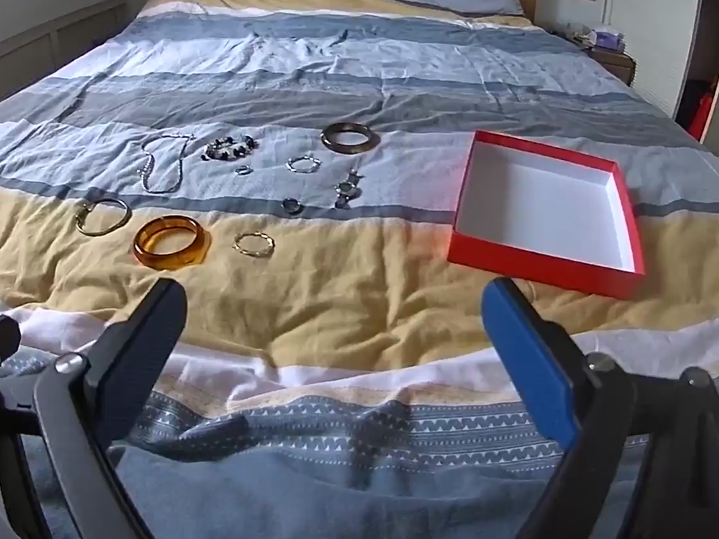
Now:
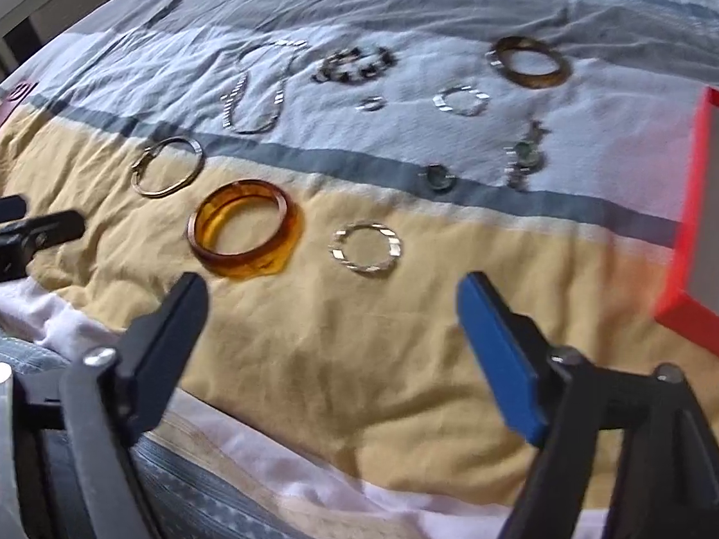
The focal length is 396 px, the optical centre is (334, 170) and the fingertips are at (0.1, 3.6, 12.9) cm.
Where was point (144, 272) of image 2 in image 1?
[104, 275]
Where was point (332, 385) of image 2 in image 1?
[247, 314]
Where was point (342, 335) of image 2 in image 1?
[248, 286]
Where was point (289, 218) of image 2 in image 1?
[200, 235]
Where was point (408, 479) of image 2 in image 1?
[308, 356]
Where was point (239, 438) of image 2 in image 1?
[190, 364]
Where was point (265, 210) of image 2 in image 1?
[183, 233]
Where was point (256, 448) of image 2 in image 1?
[204, 368]
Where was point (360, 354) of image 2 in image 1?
[260, 294]
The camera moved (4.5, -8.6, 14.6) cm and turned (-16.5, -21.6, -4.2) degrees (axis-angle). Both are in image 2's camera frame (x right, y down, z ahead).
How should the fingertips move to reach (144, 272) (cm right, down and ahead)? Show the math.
Match in image 1: (104, 275)
Lens distortion: too large to triangulate
Estimated depth ≈ 24.3 cm
Right of the camera ≈ -13.1 cm
Down from the camera ≈ 7.1 cm
Offset = (right, down, depth) − fingertips = (-13.1, 7.1, 24.3) − (0.1, 3.6, 12.9) = (-13.2, 3.5, 11.4) cm
Between the fingers? no
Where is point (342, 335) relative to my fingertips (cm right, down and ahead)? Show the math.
Match in image 1: (248, 286)
Lens distortion: small
Corrected for the turn = (248, 286) rotated by (16.5, 21.6, 4.2) degrees = (397, 166)
Parallax in y = 166 − 335 = -169 px
Pixels from centre = 166 − 170 = -4 px
Depth = (focal length × move down − pixels from centre × move ahead) / parallax = (396 × (-8.6) − (-4) × 14.6) / (-169) = (-3405.6 − (-58.4)) / (-169) = -3347.2 / (-169) = 19.8 cm
Right of the camera ≈ 0.5 cm
Down from the camera ≈ 8.8 cm
Offset = (right, down, depth) − fingertips = (0.5, 8.8, 19.8) − (0.1, 3.6, 12.9) = (0.4, 5.2, 6.9) cm
Between the fingers? no
